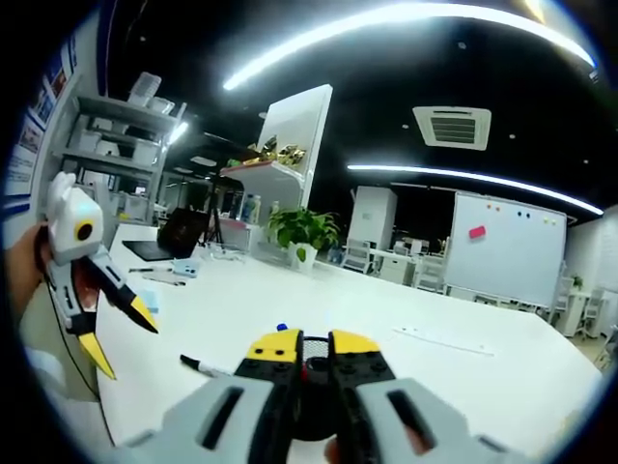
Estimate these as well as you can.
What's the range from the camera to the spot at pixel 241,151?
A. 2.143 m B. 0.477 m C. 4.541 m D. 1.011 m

D. 1.011 m

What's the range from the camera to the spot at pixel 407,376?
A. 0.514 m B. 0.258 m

B. 0.258 m

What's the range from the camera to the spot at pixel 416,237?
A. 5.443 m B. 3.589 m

A. 5.443 m

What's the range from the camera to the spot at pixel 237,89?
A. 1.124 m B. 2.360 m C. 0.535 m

B. 2.360 m

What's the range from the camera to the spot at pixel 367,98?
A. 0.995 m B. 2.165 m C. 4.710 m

B. 2.165 m

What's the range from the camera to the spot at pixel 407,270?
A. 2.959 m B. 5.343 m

A. 2.959 m

